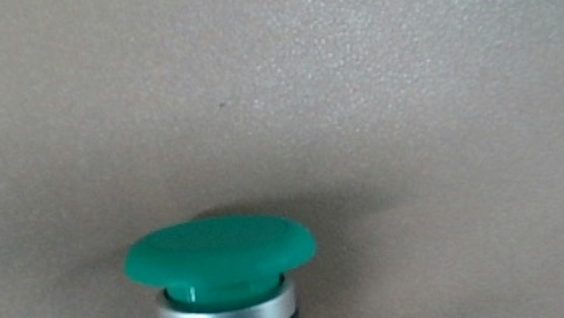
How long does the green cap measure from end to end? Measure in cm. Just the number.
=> 4.1
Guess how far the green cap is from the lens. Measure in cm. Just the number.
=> 13.2
